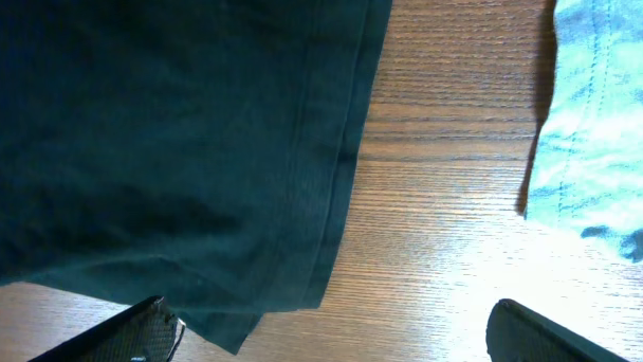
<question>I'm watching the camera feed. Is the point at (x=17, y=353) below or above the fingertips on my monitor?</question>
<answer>In the frame, the point at (x=17, y=353) is below the fingertips.</answer>
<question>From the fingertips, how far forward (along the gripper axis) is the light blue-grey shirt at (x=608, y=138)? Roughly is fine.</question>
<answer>8cm or so.</answer>
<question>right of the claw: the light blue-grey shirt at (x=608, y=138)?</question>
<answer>yep</answer>
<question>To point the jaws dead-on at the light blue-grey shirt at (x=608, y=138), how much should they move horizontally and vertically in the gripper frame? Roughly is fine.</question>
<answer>Move 13cm to the right and 3cm up.</answer>
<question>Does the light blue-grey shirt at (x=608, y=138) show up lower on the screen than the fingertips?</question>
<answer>Nope.</answer>
